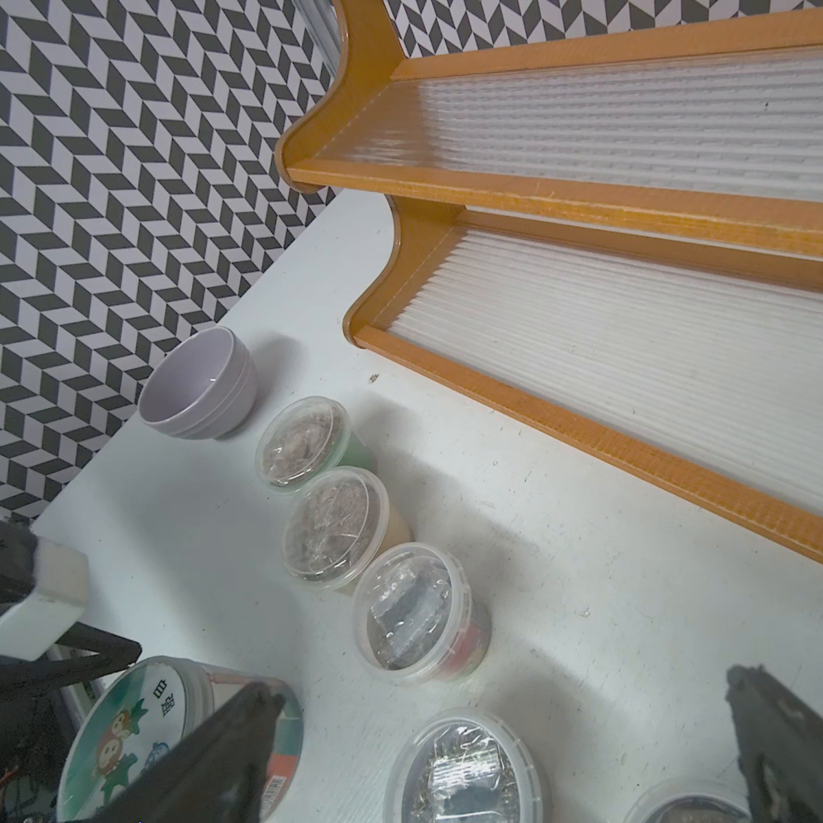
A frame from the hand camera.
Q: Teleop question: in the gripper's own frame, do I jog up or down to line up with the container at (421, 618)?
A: down
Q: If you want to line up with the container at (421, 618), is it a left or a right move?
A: left
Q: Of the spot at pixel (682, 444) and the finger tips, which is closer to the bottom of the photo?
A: the finger tips
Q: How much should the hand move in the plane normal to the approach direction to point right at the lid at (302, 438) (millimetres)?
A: left: 136, then down: 76
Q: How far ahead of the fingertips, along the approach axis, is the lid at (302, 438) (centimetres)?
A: 25.1
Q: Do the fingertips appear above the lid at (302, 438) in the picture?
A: no
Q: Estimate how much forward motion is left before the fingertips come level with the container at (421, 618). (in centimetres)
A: 11.3
